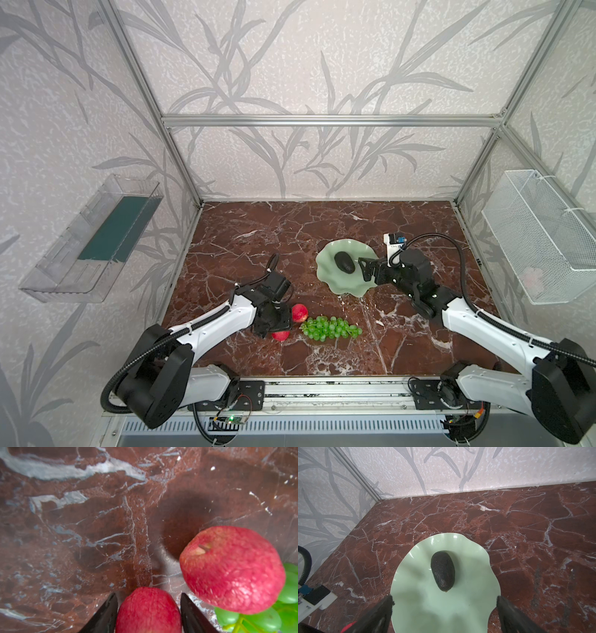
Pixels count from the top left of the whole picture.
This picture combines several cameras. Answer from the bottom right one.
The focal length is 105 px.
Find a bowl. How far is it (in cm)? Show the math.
Pixel: (420, 608)
Edges: (392, 583), (498, 583)
Apparent size = 498 - 392 = 106 px
Real size: about 22.8 cm
Depth = focal length * real size / apparent size = 105 * 22.8 / 106 = 22.6 cm
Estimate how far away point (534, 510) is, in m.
0.309
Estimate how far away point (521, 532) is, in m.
0.284
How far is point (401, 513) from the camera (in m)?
0.526
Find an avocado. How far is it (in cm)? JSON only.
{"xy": [443, 572], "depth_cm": 23.2}
